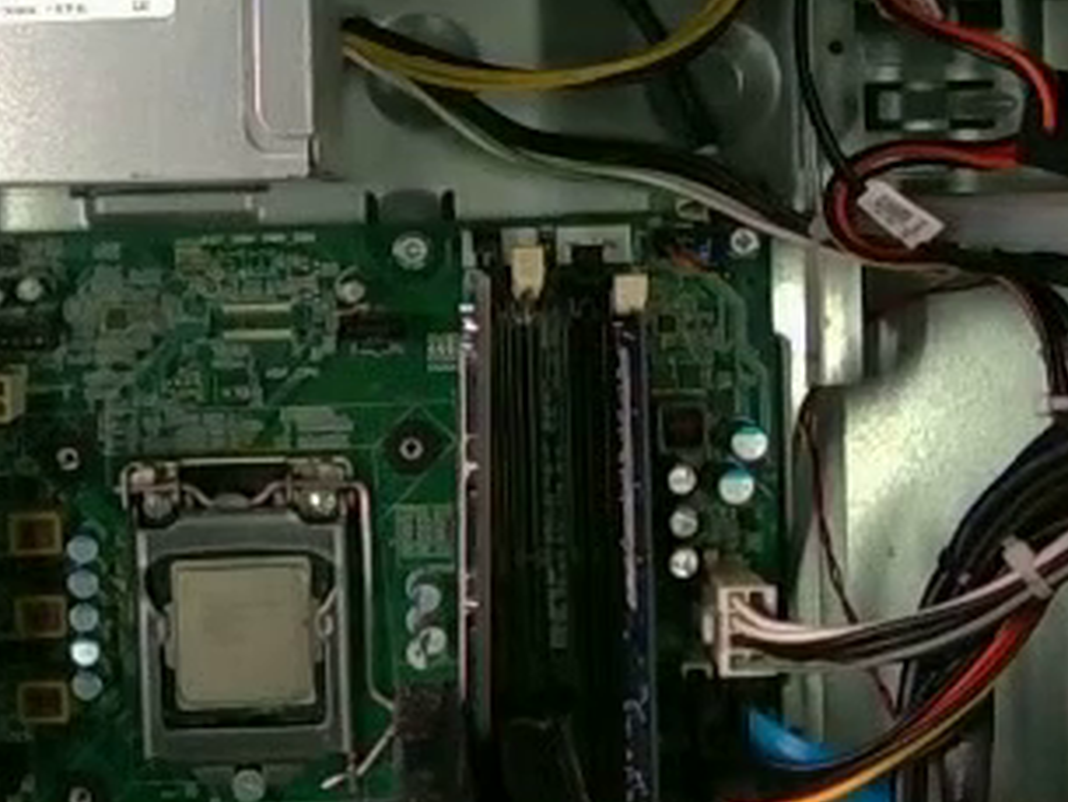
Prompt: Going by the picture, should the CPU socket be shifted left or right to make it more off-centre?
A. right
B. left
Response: B

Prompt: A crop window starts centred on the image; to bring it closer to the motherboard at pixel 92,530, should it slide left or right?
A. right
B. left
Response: B

